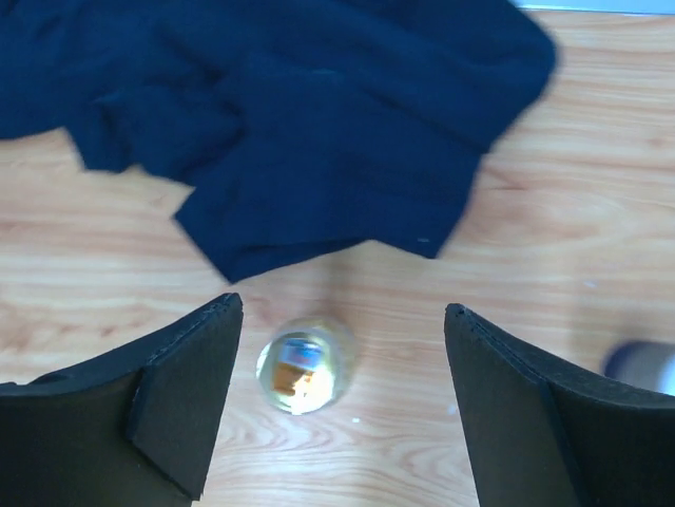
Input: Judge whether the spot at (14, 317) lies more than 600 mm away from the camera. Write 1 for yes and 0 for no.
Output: 0
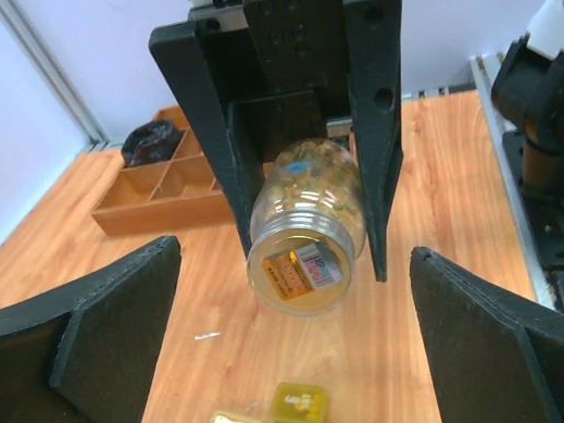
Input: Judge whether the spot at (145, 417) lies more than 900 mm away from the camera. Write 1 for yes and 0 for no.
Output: 0
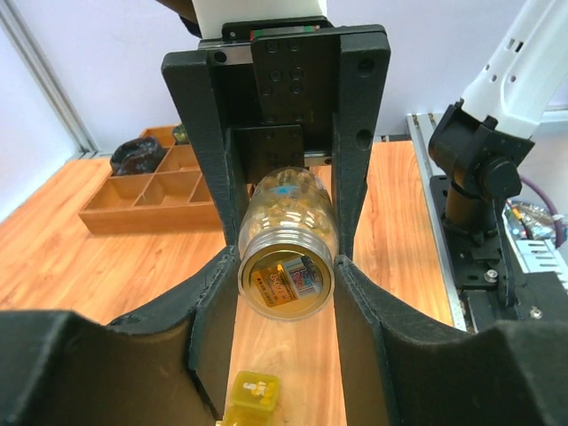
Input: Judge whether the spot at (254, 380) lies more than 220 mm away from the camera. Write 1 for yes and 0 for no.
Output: 1
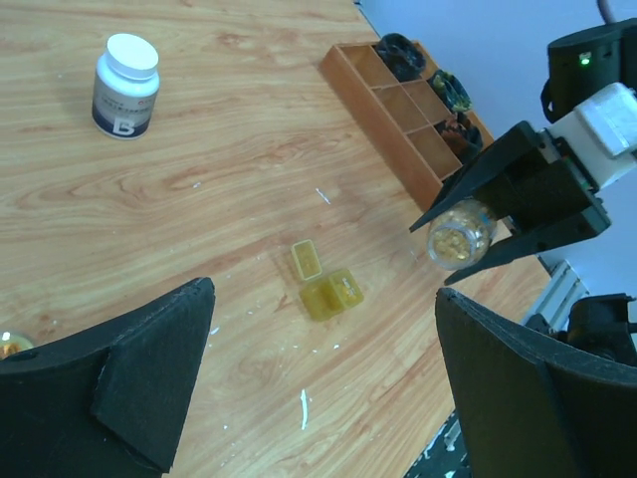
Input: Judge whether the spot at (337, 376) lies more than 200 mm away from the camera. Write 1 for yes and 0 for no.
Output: 1
